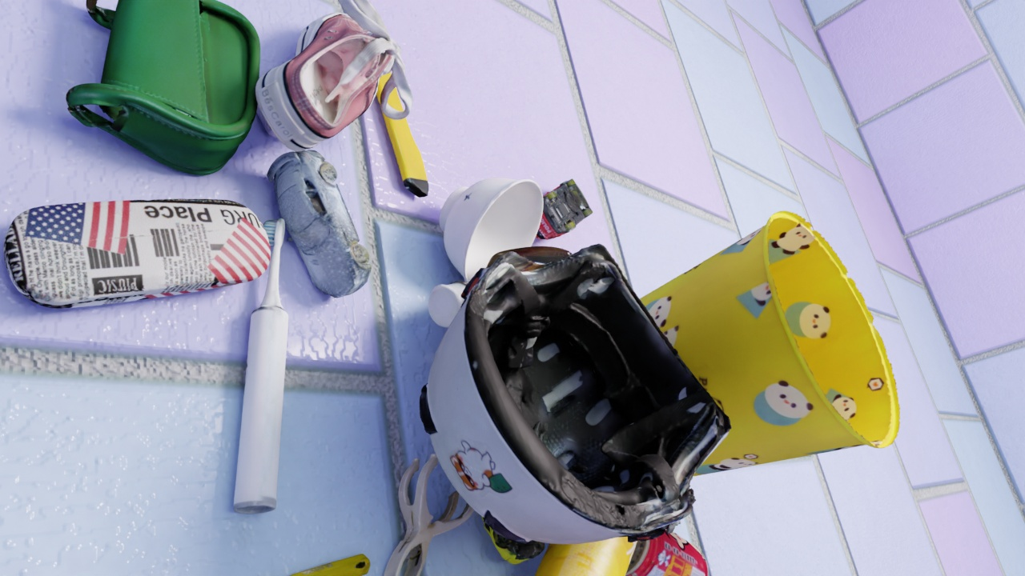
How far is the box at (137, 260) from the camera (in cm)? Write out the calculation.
Edge pixels: (4, 258), (270, 240)
Real size across the line of sight ≈ 17.4 cm
Size in pixels = √((270 − 4)² + (258 − 240)²) = 267 px
Focal length ≈ 730 px
Depth = focal length × real size / size in pixels = 730 × 17.4 / 267 = 47.6 cm
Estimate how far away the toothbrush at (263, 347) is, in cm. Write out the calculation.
Edge pixels: (276, 222), (253, 513)
Real size across the line of sight ≈ 20.5 cm
Size in pixels = √((276 − 253)² + (513 − 222)²) = 292 px
Depth = focal length × real size / size in pixels = 730 × 20.5 / 292 = 51.2 cm
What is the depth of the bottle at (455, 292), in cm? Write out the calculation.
Edge pixels: (434, 322), (559, 248)
Real size across the line of sight ≈ 13.5 cm
Size in pixels = √((559 − 434)² + (322 − 248)²) = 145 px
Depth = focal length × real size / size in pixels = 730 × 13.5 / 145 = 68.0 cm
